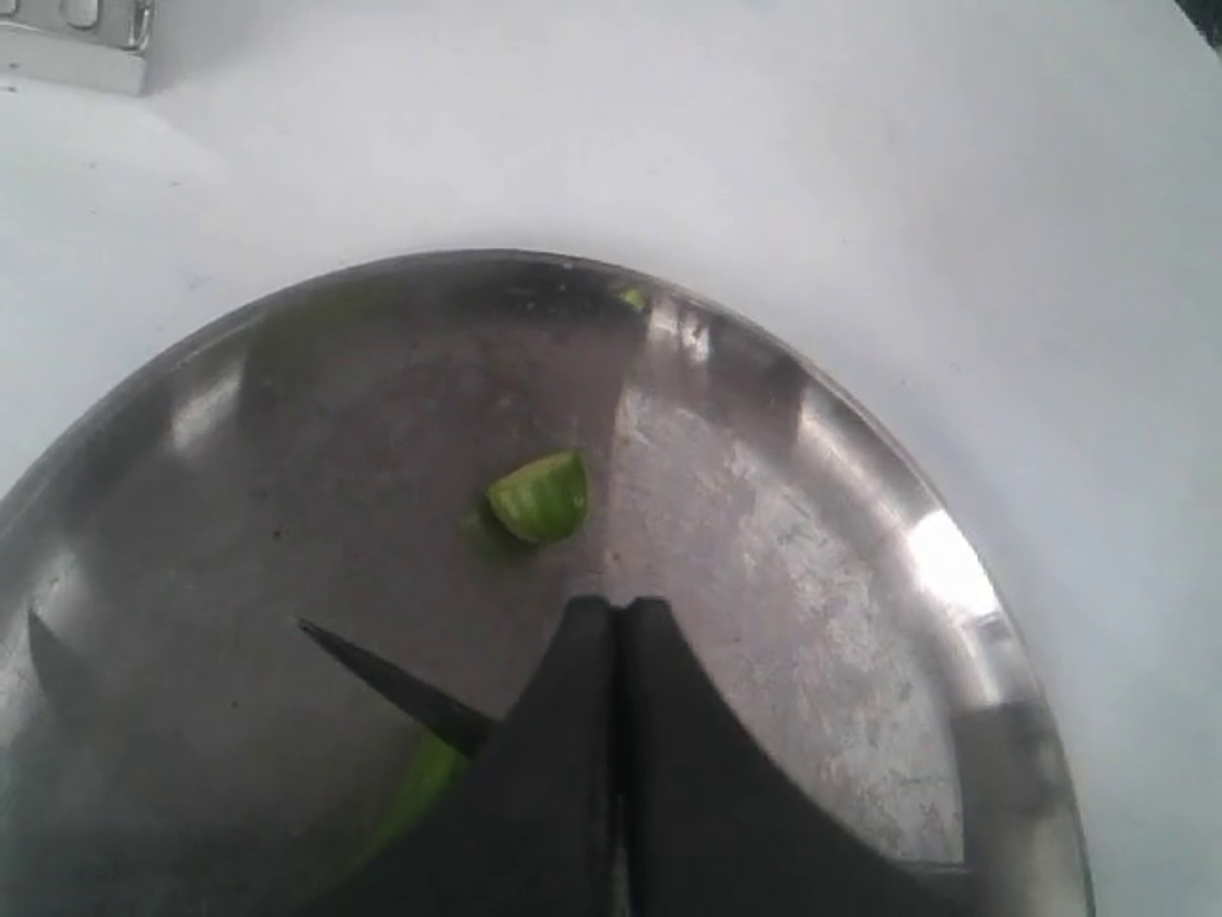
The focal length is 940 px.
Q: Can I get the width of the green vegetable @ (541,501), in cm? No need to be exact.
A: 2 cm
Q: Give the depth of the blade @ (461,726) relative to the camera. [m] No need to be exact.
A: 0.19 m
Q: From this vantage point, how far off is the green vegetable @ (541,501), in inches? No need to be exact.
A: 8 in
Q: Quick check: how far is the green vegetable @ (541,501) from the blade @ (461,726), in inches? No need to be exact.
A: 2 in
